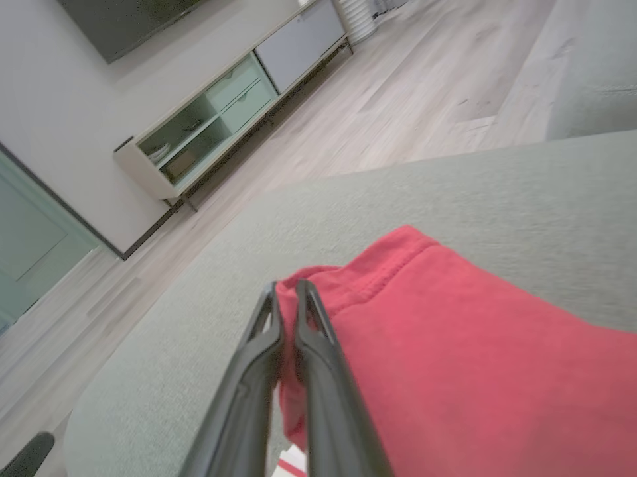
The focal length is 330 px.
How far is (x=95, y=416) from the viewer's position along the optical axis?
330 millimetres

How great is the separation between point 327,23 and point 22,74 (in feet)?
6.559

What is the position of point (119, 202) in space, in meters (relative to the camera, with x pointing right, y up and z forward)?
(-1.212, 0.224, 1.898)

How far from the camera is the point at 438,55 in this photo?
1.717 metres

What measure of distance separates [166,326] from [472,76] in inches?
56.74

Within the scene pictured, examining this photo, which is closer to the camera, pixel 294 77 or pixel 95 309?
pixel 95 309

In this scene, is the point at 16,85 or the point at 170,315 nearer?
the point at 170,315

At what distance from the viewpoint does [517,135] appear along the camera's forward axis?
0.948m

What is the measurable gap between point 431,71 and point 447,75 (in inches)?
5.84

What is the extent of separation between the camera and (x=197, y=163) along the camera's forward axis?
1953 mm

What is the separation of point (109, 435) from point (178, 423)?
11.6cm

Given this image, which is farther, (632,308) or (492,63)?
(492,63)

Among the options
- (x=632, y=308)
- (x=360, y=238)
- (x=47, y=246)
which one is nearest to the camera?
(x=632, y=308)

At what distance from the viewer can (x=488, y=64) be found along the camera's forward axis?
1.357m

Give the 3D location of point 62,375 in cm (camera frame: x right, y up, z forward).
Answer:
(-113.8, -60.6, 128.7)

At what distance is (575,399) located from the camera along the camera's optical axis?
12.5cm

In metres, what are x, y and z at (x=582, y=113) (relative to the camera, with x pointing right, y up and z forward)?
(0.292, 0.138, 0.391)

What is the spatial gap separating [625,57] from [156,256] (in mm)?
1848

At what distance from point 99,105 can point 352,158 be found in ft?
4.965

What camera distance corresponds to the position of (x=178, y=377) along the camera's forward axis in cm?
29.0

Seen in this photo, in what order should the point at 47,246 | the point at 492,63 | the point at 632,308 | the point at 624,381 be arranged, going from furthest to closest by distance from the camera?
the point at 47,246 > the point at 492,63 > the point at 632,308 > the point at 624,381

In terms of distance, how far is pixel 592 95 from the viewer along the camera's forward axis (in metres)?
0.385

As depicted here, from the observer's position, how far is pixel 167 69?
2.039 metres
